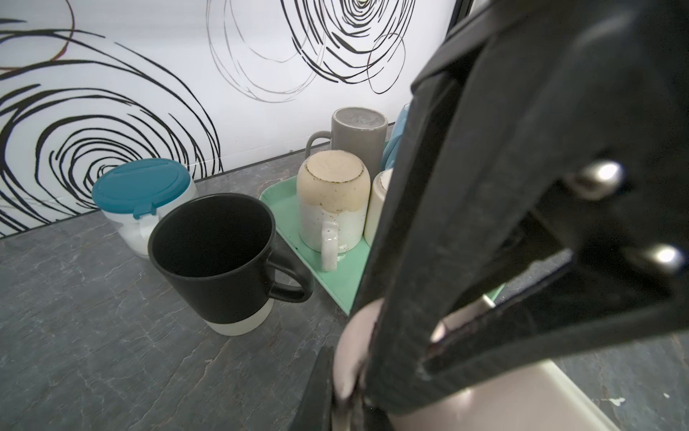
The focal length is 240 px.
If the dark mug were pushed directly toward the centre of the photo, which way would it move in the image, right or left?
=> right
As the wrist camera sees it, which direction, left or right, takes the gripper away from contact with the thin handle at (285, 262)?
=> right
For the dark mug to be deleted by the crop, which half of the frame should be trimmed off, right or left?
=> left
